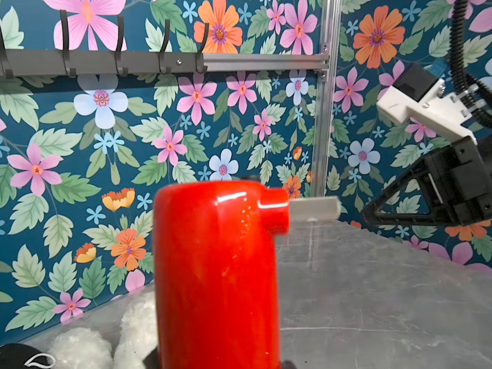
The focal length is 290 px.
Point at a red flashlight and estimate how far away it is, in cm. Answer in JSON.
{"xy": [216, 309], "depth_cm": 7.0}
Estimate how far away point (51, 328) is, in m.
0.512
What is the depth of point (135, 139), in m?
0.538
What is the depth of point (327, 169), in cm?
87.5
